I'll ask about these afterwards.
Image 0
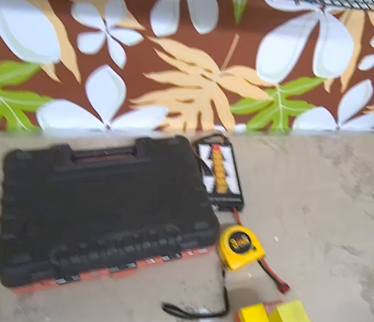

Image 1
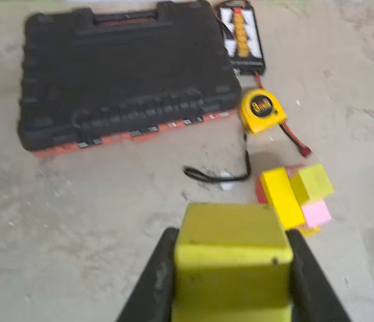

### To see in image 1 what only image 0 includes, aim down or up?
up

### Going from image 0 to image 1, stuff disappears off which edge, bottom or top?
top

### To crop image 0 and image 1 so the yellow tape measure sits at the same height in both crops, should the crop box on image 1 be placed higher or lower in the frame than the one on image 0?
higher

